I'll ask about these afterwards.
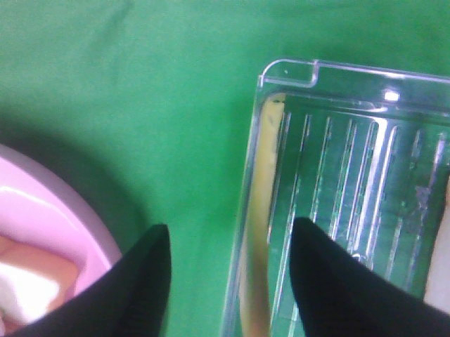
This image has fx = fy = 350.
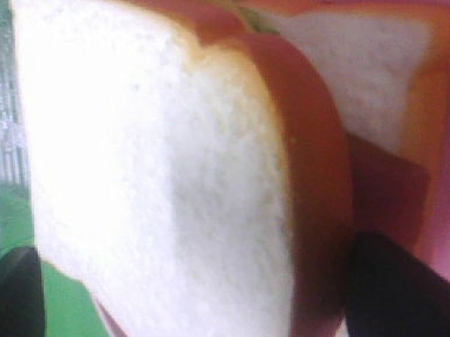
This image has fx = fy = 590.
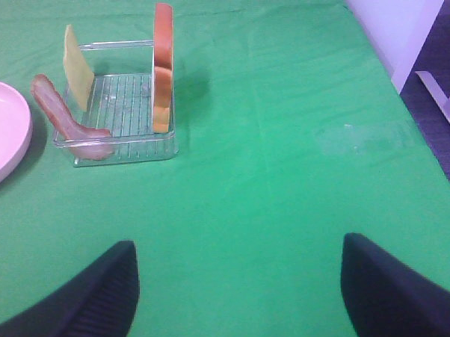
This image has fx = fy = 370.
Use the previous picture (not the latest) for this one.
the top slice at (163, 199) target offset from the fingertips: left by 0.5 centimeters, up by 0.7 centimeters, forward by 2.4 centimeters
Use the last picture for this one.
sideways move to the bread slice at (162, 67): left by 7.2 centimeters
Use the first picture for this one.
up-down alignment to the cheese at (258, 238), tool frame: up by 0.9 centimeters
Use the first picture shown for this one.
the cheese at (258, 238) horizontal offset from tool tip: right by 1.0 centimeters
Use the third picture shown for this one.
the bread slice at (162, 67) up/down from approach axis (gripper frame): up by 2.7 centimeters
